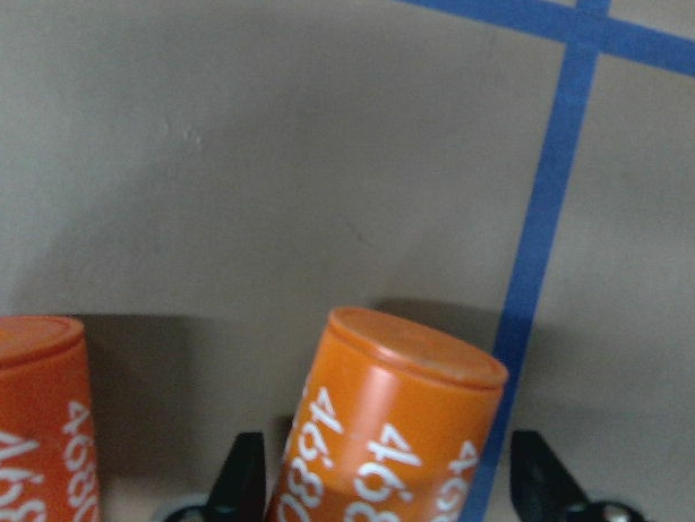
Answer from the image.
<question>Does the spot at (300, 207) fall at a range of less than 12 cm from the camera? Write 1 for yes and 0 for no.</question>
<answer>0</answer>
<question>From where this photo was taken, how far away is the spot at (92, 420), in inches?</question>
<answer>About 5.3 in.</answer>
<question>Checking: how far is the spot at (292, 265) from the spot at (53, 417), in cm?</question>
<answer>6.8 cm or so.</answer>
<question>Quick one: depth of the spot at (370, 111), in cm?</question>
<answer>Somewhere near 14.6 cm.</answer>
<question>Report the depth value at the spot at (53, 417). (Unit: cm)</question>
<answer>11.9 cm from the camera.</answer>
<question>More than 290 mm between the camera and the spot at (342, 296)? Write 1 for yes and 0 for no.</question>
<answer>0</answer>
